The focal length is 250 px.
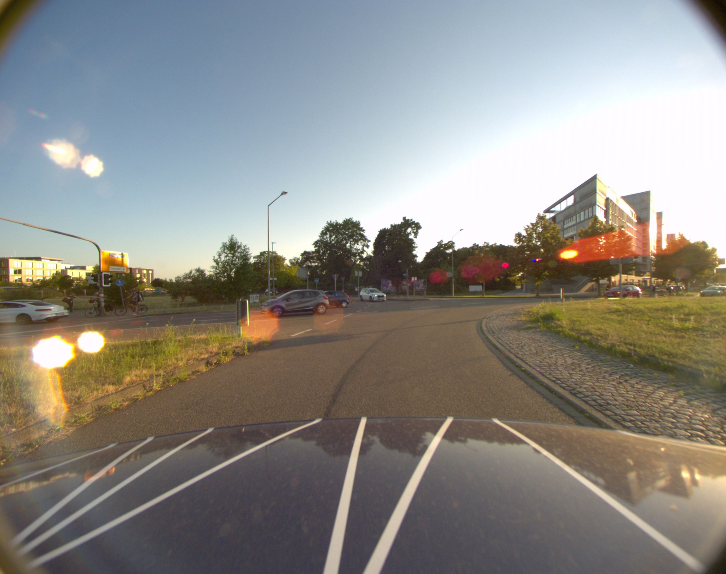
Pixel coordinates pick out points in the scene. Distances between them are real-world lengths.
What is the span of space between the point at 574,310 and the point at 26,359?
62.5ft

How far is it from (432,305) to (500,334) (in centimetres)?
1346

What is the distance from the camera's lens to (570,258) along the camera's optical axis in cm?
3823

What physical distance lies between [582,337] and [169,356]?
391 inches

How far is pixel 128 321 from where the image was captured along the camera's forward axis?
16018 mm

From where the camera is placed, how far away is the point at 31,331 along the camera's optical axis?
1216 cm

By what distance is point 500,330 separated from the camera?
8.65m

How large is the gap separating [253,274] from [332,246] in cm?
3552

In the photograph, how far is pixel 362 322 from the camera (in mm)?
12203

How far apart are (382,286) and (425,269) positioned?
18956 mm

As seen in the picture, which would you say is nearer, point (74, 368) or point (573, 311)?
point (74, 368)

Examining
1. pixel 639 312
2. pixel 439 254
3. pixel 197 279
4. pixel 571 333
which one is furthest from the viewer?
pixel 439 254

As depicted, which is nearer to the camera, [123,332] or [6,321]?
[123,332]

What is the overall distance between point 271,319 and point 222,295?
740 inches

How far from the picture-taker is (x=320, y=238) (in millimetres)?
71901

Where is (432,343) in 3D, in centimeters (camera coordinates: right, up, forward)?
(194, -152, 724)

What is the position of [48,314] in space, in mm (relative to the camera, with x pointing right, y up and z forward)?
(-18532, -1413, 14930)

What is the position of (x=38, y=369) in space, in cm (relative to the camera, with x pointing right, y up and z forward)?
(-623, -152, 488)

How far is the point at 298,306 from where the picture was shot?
15105mm

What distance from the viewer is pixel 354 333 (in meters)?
9.29

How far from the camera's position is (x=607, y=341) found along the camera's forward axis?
608 centimetres

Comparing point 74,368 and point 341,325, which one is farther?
point 341,325

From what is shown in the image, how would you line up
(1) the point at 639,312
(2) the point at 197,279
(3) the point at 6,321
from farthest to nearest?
(2) the point at 197,279
(3) the point at 6,321
(1) the point at 639,312
